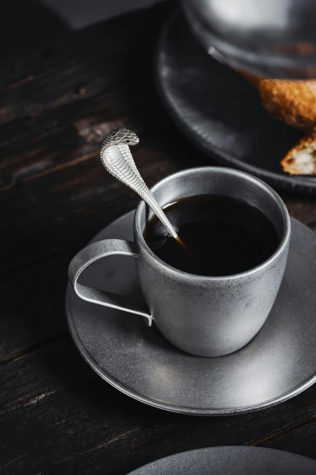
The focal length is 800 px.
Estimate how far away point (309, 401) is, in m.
0.432
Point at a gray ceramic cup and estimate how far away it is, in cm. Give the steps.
Pixel: (192, 294)
Opposite edges: (105, 316), (290, 223)
Span in the image = √((290 − 105)² + (316 − 223)²) = 207 px
True span ≈ 10.5 cm
Distance from the camera = focal length × true span / span in the image = 800 × 10.5 / 207 = 40.6 cm
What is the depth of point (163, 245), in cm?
43.1
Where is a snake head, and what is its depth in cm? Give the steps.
Pixel: (120, 138)
Opposite edges: (104, 140), (137, 136)
Span in the image = √((137 − 104)² + (140 − 136)²) = 33 px
True span ≈ 1.6 cm
Distance from the camera = focal length × true span / span in the image = 800 × 1.6 / 33 = 38.8 cm
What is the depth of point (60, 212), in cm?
54.4
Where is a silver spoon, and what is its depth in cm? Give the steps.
Pixel: (131, 173)
Opposite edges: (108, 135), (190, 253)
Span in the image = √((190 − 108)² + (253 − 135)²) = 144 px
True span ≈ 7.2 cm
Distance from the camera = focal length × true span / span in the image = 800 × 7.2 / 144 = 40.0 cm
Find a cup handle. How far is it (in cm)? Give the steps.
Pixel: (100, 294)
Opposite edges: (86, 247), (148, 326)
Span in the image = √((148 − 86)² + (326 − 247)²) = 100 px
True span ≈ 5.1 cm
Distance from the camera = focal length × true span / span in the image = 800 × 5.1 / 100 = 40.8 cm
